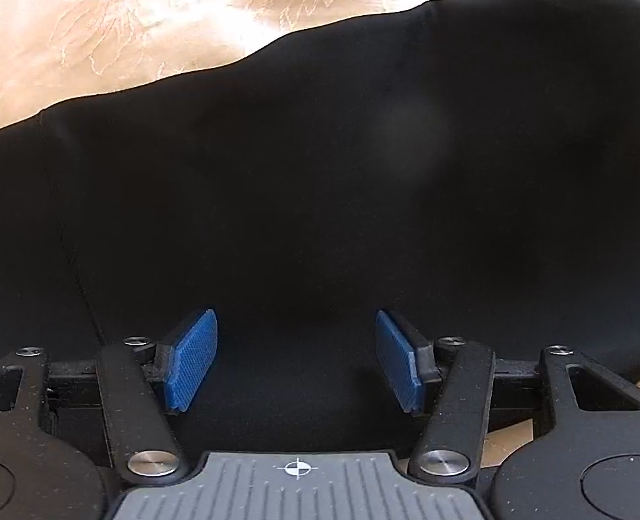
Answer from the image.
Looking at this photo, what's the depth of the spot at pixel (x=447, y=404) (m)? No need to be exact. Leave out the unit.
Answer:
0.08
The spot at pixel (x=171, y=171) or the spot at pixel (x=457, y=419): which one is farther away from the camera?
Answer:
spot at pixel (x=171, y=171)
Measure how far the spot at pixel (x=171, y=171) and the spot at pixel (x=583, y=320) are from each other. (Unit: m) No need to be exact. Leave out the unit.
Answer:
0.15
